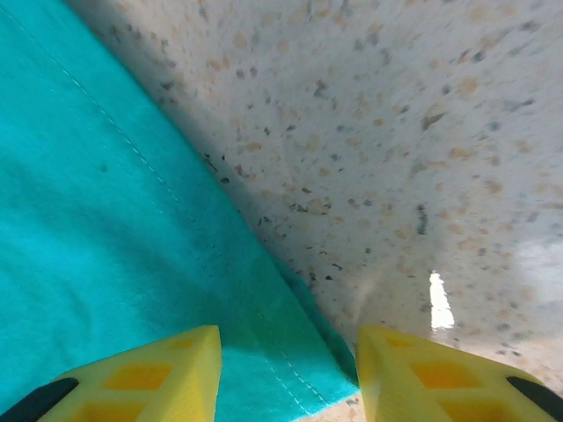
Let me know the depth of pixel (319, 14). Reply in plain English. It's roughly 7.6 cm from the lens.
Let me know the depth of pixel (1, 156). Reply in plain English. It's roughly 9.2 cm from the lens.
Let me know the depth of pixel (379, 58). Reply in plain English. It's roughly 7.6 cm from the lens.
